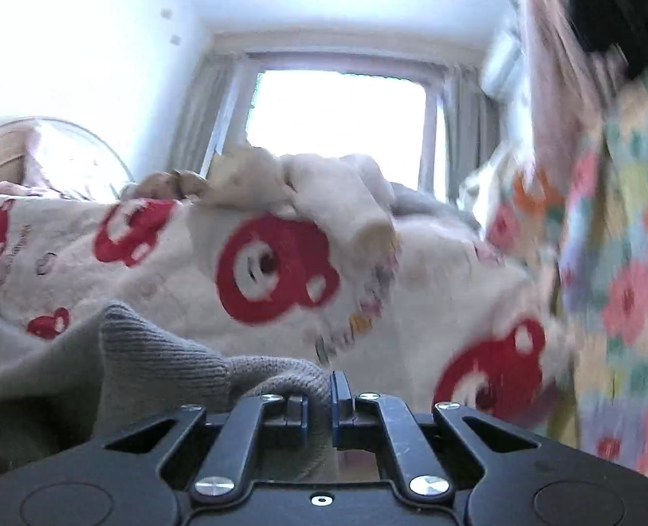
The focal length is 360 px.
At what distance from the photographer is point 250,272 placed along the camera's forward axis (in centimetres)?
65.6

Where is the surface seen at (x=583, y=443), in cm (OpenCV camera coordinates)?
(44.1, 29.1, 43.9)

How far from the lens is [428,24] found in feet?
7.400

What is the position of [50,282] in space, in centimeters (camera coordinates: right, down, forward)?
(-65.7, 3.0, 69.2)

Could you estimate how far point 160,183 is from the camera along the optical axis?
4.768 feet

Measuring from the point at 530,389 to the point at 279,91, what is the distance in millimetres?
2783

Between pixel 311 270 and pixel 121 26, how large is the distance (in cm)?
222.3

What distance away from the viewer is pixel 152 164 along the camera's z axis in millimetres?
2402

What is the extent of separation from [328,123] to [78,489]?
277.4 cm

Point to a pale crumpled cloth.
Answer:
(339, 190)

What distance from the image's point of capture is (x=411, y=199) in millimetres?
807

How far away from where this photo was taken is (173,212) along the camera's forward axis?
720 millimetres

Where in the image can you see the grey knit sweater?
(79,371)

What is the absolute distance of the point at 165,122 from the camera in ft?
7.988

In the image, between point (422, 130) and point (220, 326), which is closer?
point (220, 326)

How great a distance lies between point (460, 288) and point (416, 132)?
7.238 feet

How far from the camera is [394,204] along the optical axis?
74.5cm

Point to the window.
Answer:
(339, 117)

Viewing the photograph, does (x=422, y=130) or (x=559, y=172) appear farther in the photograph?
(x=422, y=130)

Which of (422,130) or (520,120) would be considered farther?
(422,130)
